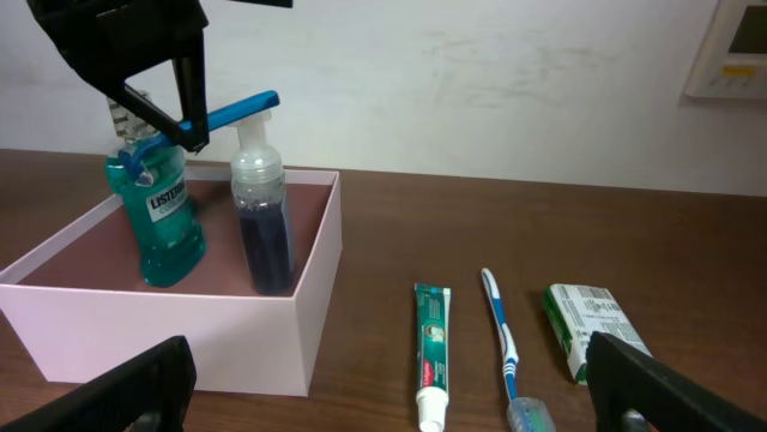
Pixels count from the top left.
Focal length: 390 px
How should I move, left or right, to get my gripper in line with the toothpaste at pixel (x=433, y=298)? Right
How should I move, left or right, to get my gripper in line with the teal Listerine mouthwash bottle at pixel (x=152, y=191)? Left
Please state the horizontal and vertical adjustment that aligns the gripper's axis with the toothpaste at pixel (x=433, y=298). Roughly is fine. Right by 5 centimeters / down by 14 centimeters
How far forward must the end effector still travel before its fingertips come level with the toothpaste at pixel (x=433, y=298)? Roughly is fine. 22 centimeters
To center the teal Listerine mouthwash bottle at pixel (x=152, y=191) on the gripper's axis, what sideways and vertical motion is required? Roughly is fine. Left by 20 centimeters / down by 5 centimeters
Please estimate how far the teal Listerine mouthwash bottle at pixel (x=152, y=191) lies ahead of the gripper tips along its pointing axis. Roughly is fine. 23 centimeters
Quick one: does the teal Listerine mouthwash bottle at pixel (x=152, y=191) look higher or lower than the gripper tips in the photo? Higher
